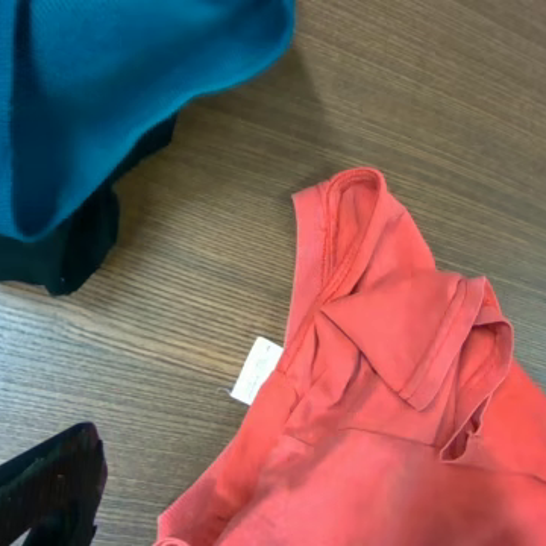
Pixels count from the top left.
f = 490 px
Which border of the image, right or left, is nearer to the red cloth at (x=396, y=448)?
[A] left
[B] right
B
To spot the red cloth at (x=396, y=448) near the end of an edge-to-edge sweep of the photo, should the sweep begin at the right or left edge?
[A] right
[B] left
B
